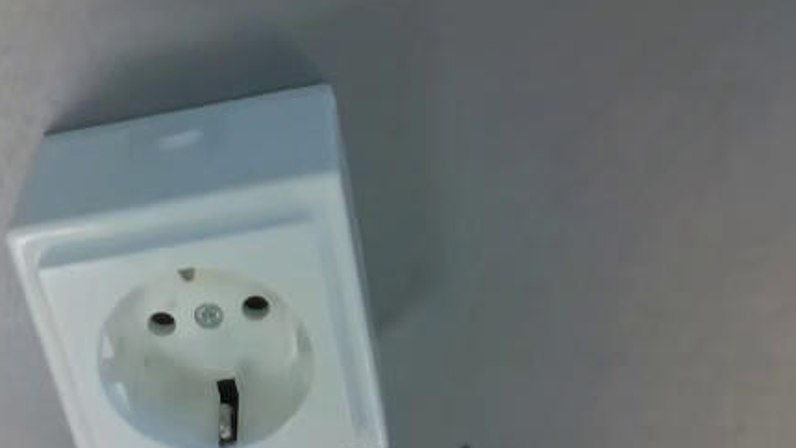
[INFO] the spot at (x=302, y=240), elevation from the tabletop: 50 mm
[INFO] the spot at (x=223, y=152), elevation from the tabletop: 28 mm
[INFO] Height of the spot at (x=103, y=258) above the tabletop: 51 mm
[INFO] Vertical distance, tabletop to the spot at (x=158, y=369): 38 mm
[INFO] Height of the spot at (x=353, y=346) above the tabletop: 49 mm
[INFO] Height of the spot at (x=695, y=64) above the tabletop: 0 mm
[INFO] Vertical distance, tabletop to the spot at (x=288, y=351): 40 mm
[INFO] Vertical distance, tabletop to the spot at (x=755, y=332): 0 mm
